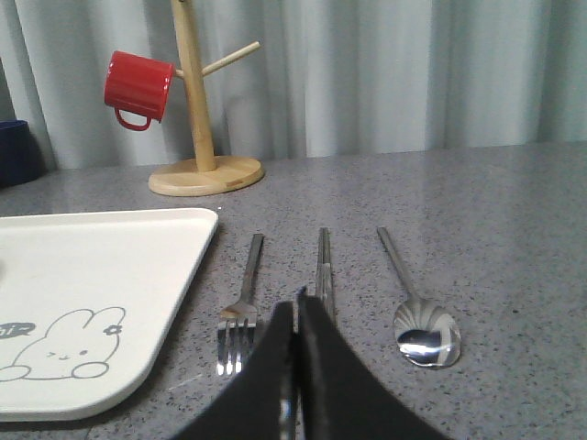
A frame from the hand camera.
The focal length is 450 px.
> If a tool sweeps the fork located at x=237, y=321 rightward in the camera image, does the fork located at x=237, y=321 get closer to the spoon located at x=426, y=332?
yes
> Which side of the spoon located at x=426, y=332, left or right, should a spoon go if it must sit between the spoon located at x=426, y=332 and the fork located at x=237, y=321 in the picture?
left
